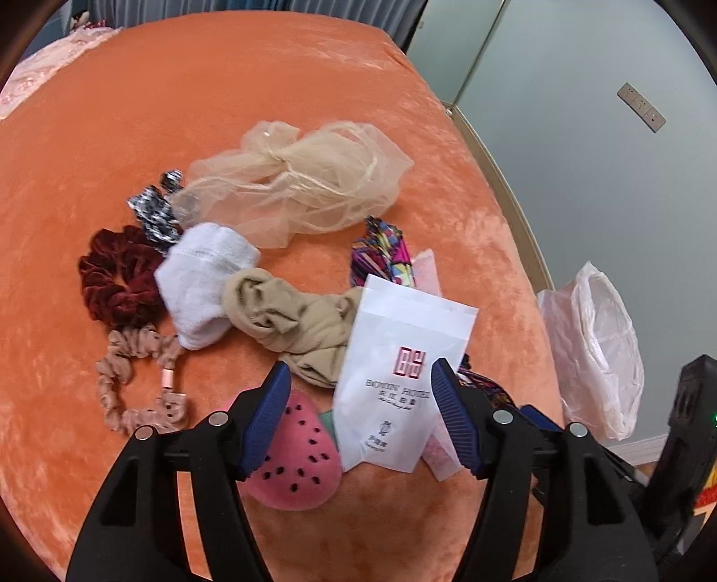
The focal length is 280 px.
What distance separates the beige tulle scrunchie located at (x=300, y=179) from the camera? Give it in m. 0.172 meters
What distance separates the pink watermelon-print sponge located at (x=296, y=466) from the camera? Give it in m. 0.110 meters
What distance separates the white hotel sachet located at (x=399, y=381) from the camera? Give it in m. 0.141 meters
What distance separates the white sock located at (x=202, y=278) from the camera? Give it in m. 0.131 meters
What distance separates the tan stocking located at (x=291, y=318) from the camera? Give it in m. 0.128 meters
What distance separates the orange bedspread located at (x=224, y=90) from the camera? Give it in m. 0.282 meters
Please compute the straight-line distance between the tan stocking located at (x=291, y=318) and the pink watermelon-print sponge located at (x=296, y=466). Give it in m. 0.073 meters
